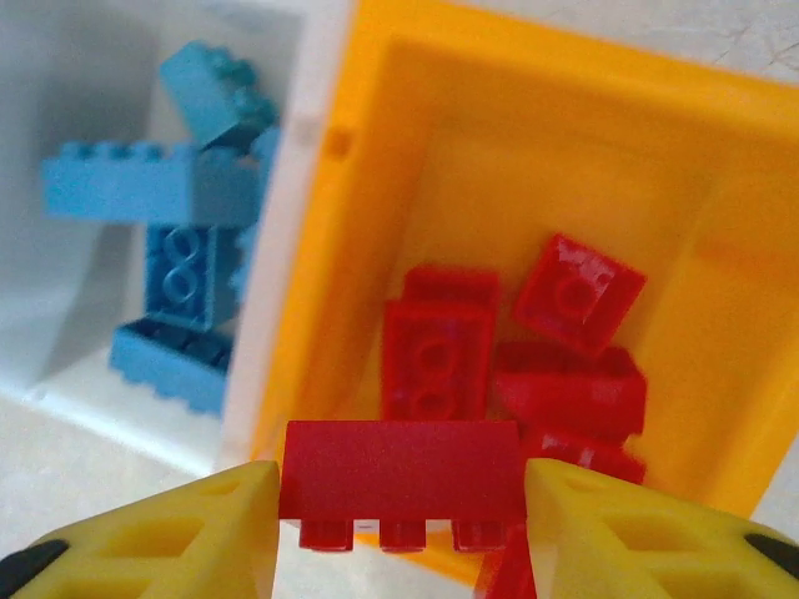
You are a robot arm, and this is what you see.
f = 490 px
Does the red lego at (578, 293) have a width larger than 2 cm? yes
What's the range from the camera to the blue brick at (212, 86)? Close to 16.3 cm.
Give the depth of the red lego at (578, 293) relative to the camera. Estimated at 15.8 cm.
